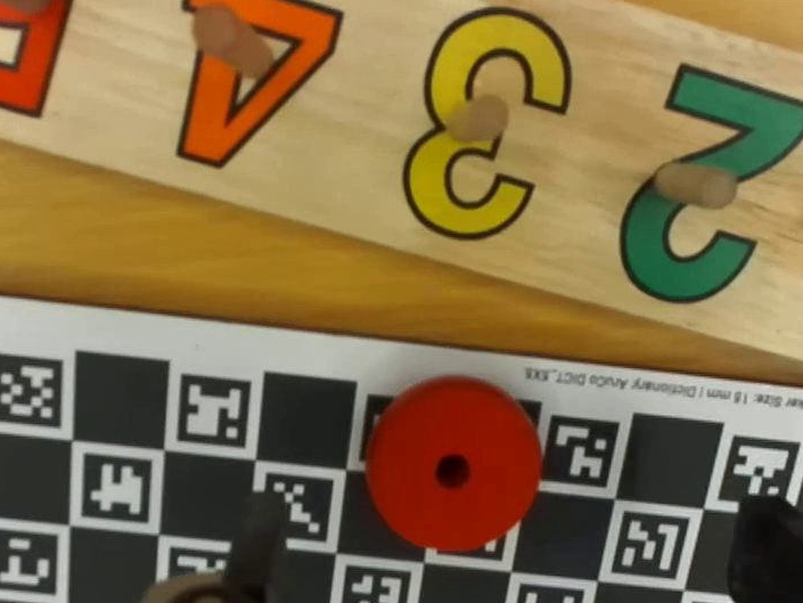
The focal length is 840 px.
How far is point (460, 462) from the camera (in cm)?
17.8
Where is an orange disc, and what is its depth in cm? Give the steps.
Location: (455, 457)
Edges: (453, 377), (453, 551)
Size in pixels = 551 - 377 = 174 px
Real size ≈ 3.8 cm
Depth = focal length × real size / size in pixels = 840 × 3.8 / 174 = 18.3 cm
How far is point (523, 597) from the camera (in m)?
0.19
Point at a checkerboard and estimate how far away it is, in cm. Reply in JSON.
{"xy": [18, 449], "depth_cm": 18.3}
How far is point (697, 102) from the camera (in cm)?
15.6
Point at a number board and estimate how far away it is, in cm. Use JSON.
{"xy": [318, 144], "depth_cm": 16.0}
